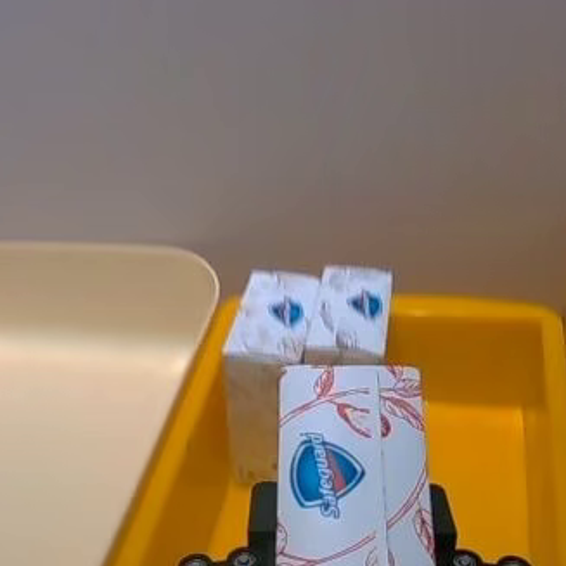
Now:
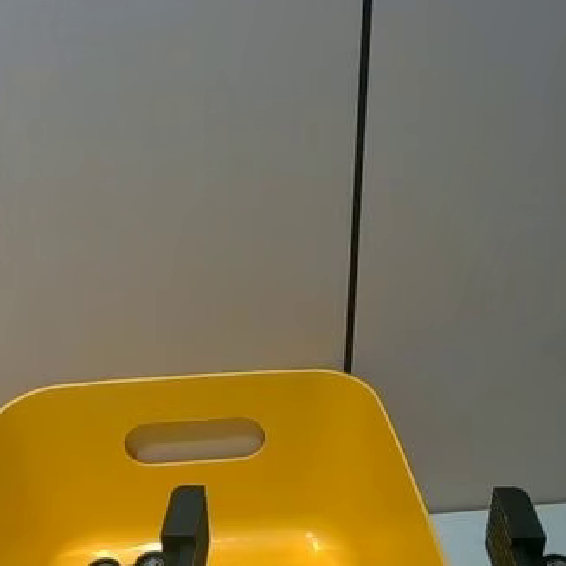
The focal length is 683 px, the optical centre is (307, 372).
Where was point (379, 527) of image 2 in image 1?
out of view
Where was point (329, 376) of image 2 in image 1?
out of view
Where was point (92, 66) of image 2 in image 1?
out of view
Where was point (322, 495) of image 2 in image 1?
out of view
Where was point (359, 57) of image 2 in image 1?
out of view
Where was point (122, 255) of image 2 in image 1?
out of view
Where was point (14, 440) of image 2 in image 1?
out of view
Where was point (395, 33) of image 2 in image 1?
out of view
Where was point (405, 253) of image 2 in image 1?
out of view
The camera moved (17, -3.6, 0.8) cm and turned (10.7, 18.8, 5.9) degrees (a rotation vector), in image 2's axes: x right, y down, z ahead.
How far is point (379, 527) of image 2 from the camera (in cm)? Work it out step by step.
Same point in image 1: out of view, so can't triangulate
Depth ≈ 36.1 cm
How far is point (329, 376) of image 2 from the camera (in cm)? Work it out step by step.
Same point in image 1: out of view, so can't triangulate
Depth ≈ 38.2 cm
